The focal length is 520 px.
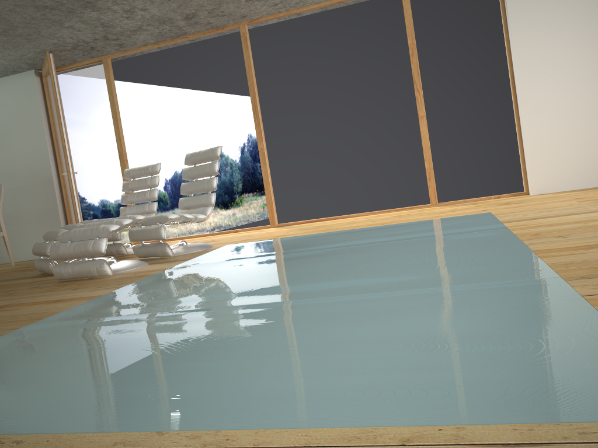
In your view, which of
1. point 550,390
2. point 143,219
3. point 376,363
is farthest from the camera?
point 143,219

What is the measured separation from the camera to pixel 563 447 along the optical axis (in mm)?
857

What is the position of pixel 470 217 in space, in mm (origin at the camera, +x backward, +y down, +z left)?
(-4201, 76, -1391)

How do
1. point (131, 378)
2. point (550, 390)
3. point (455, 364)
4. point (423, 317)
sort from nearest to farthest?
point (550, 390)
point (455, 364)
point (131, 378)
point (423, 317)

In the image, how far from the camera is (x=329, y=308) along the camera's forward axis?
1993 mm

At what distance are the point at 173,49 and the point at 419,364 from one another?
585cm

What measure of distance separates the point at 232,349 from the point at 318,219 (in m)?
4.44

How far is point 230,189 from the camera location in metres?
6.32

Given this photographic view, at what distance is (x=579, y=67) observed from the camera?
5.11 meters

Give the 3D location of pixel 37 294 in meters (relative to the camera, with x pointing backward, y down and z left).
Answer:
(-3.60, 0.60, 1.82)

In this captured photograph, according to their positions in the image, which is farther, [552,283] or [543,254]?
[543,254]

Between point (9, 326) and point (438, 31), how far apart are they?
4869 millimetres

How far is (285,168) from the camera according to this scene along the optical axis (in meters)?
6.12

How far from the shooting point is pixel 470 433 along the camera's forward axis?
0.94 meters

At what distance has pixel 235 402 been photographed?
1240 mm

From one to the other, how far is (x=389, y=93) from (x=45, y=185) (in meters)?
4.57

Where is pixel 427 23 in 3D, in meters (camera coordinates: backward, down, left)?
(-5.57, -2.00, -1.39)

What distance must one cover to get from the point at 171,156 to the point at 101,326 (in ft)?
14.5

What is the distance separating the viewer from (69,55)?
635 centimetres

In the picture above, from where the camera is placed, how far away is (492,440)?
0.91 metres

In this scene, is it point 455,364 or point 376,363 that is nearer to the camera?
point 455,364

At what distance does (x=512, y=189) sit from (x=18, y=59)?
19.3 ft

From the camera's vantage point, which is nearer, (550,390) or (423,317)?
(550,390)
